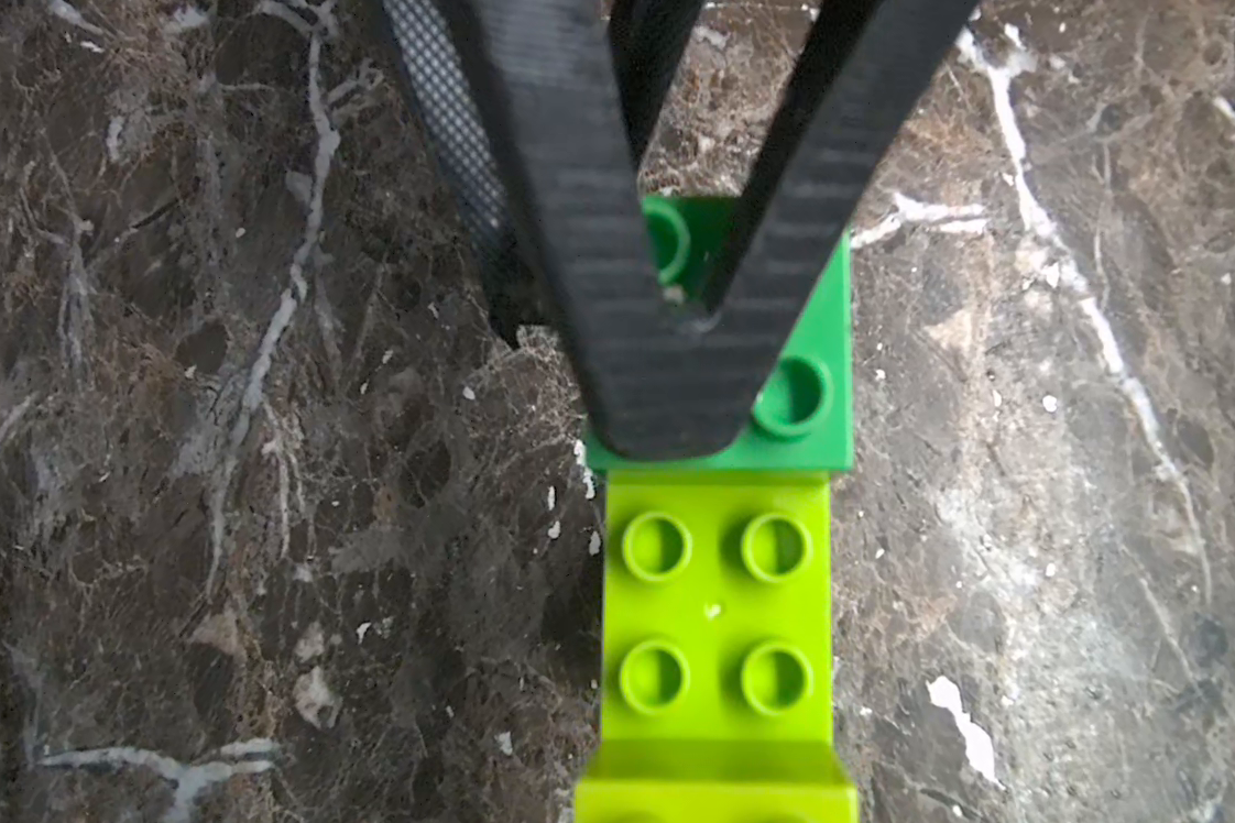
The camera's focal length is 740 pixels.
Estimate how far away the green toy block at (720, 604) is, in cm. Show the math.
True size ≈ 3.0 cm
Edge pixels: (603, 603), (830, 605)
Apparent size = √((830 − 603)² + (605 − 603)²) = 227 px
Depth = focal length × true size / apparent size = 740 × 3.0 / 227 = 9.8 cm
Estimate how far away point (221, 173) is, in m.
0.251
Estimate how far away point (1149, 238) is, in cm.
24.0
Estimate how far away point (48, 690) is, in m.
0.225
